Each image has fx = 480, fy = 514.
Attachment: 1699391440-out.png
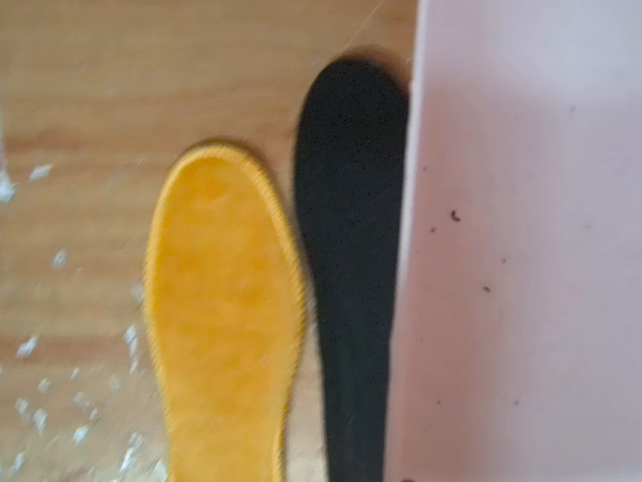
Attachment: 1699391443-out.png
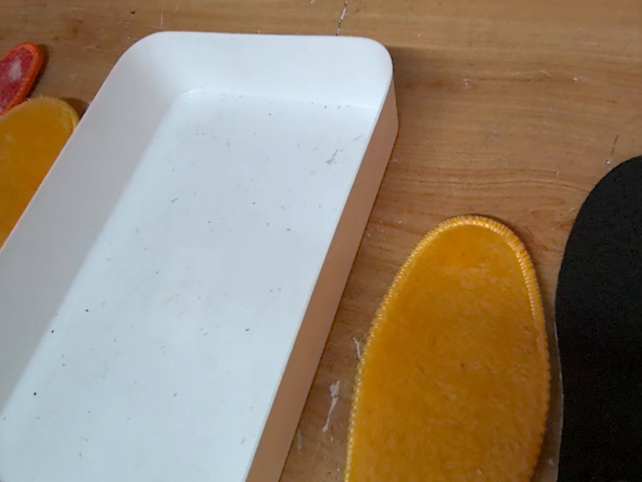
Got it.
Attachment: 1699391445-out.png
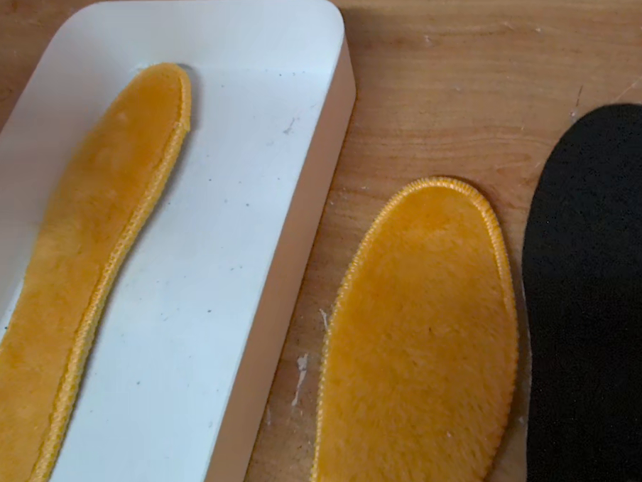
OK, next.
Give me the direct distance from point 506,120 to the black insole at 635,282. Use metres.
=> 0.093
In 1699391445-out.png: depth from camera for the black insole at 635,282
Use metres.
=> 0.172
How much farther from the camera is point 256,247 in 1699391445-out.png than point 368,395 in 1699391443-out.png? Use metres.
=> 0.036
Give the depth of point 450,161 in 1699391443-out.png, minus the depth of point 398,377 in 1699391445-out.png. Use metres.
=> 0.049
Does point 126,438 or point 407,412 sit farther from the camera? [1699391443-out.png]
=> point 126,438
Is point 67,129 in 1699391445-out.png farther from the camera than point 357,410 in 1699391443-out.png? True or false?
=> true
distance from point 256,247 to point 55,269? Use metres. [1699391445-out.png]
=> 0.111
